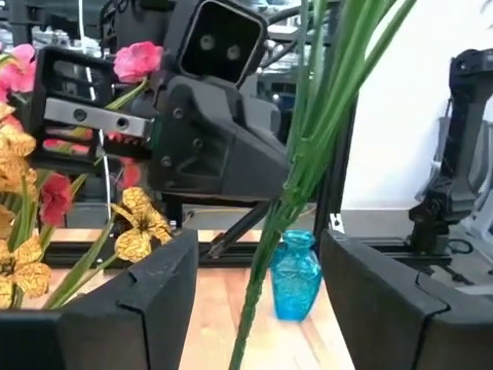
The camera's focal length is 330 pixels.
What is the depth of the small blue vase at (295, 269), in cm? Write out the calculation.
Actual span ≈ 13.6 cm
Opposite edges: (292, 230), (300, 321)
Span in pixels = √((300 - 292)² + (321 - 230)²) = 91 px
Depth = focal length × actual span / span in pixels = 330 × 13.6 / 91 = 49.3 cm
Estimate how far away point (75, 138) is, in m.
0.16
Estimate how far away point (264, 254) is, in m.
0.14
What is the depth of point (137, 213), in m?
0.16
